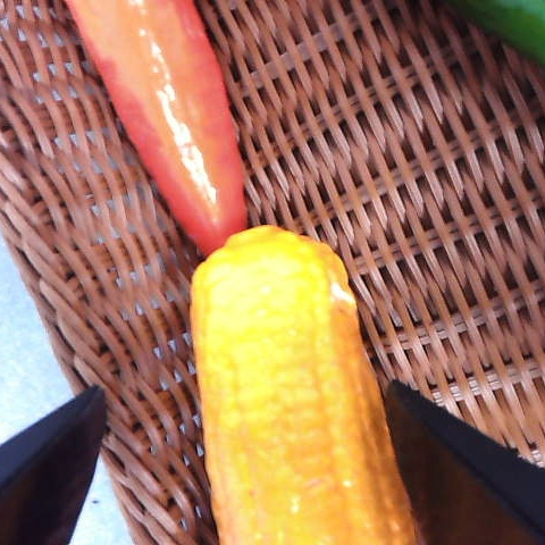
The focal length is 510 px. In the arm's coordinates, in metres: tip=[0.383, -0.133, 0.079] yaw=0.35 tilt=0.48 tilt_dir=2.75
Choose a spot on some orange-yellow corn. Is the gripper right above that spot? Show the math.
Orange-yellow corn: at (291, 410)
Spot straight below the gripper: (252, 397)
Offset right in the picture ≈ 0.012 m
Offset up in the picture ≈ 0.000 m
Picture right, in the arm's axes = (cos(yaw), sin(yaw)) = (cos(0.35), sin(0.35)) = (0.939, 0.343)
Picture up, in the arm's axes = (-sin(yaw), cos(yaw)) = (-0.343, 0.939)
Move = offset right * picture right + offset up * picture up = 0.012 * (0.939, 0.343) + 0.000 * (-0.343, 0.939) = (0.011, 0.004) m
Target = tip + move = (0.383, -0.133) + (0.011, 0.004) = (0.394, -0.129) m
Length of the move = sqrt(0.011^2 + 0.004^2) = 0.012 m
Lined up (within 0.02 m)? 0.012 < 0.02, so yes
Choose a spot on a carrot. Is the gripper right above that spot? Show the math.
Carrot: at (173, 114)
Spot straight below the gripper: (252, 397)
Offset right in the picture ≈ -0.023 m
Offset up in the picture ≈ 0.071 m
Picture right, in the arm's axes = (cos(yaw), sin(yaw)) = (cos(0.35), sin(0.35)) = (0.939, 0.343)
Picture up, in the arm's axes = (-sin(yaw), cos(yaw)) = (-0.343, 0.939)
Move = offset right * picture right + offset up * picture up = -0.023 * (0.939, 0.343) + 0.071 * (-0.343, 0.939) = (-0.046, 0.059) m
Target = tip + move = (0.383, -0.133) + (-0.046, 0.059) = (0.337, -0.074) m
Length of the move = sqrt((-0.046)^2 + 0.059^2) = 0.075 m
Lined up (within 0.02 m)? 0.075 >= 0.02, so no
